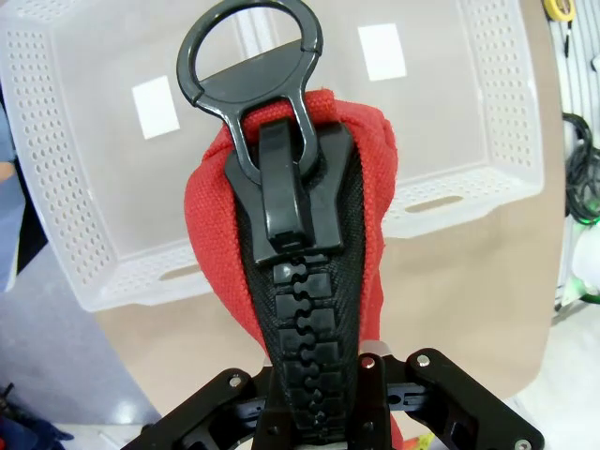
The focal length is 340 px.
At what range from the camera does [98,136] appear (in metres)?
0.272

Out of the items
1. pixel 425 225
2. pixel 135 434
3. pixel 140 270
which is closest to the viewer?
pixel 425 225

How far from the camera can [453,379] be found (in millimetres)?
91

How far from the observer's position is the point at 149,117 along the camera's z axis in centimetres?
27.4

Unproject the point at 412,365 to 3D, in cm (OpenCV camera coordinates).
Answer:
(3.6, 4.3, 10.1)

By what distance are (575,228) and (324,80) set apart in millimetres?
568

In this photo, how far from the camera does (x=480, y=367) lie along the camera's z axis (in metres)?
0.426

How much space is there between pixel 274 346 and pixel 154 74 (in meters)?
0.275

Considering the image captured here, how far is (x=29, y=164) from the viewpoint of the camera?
0.214 metres

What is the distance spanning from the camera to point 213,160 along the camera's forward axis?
91 mm

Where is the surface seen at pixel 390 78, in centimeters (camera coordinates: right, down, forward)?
(7.9, -13.7, 27.9)

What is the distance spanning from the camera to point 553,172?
32.6 cm

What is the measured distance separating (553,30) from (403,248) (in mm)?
475

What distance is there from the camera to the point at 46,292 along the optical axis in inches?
52.54

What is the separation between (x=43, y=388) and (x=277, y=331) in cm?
243.5

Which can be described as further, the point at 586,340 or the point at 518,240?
the point at 586,340

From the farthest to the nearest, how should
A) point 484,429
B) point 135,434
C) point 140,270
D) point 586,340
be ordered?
point 135,434, point 586,340, point 140,270, point 484,429

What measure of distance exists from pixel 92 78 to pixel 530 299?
22.78 inches

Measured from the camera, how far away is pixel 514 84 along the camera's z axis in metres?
0.237

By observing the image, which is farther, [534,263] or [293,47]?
[534,263]

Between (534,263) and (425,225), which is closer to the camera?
(425,225)

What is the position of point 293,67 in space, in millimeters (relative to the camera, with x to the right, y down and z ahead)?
(-2, -43, 83)

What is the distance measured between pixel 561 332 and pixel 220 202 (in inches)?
82.89
